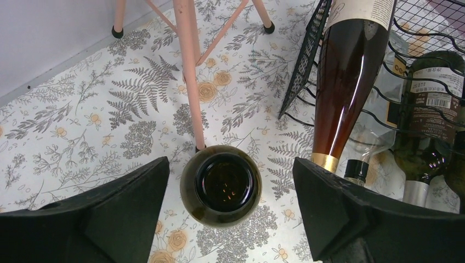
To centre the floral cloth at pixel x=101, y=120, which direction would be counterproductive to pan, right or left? right
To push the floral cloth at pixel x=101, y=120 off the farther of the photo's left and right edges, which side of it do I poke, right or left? left
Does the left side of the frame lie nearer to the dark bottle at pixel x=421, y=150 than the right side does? no
